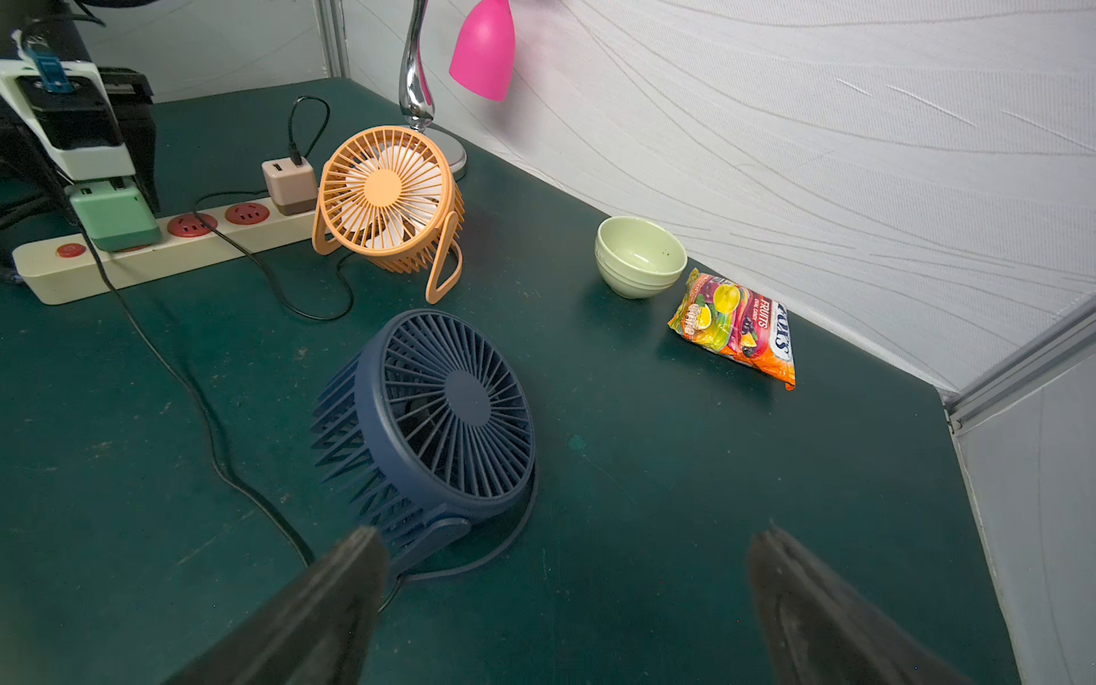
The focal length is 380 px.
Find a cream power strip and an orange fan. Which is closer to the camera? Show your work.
Cream power strip: pixel (135, 267), depth ≈ 34.2 cm
Orange fan: pixel (390, 208), depth ≈ 38.0 cm
Depths: 34.2 < 38.0
Closer: cream power strip
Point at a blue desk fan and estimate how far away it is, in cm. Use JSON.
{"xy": [424, 422], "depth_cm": 20.8}
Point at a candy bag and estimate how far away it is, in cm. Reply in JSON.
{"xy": [728, 319], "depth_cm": 45.9}
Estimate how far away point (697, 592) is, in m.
0.291
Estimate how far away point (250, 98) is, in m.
0.640
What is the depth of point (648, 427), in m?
0.382
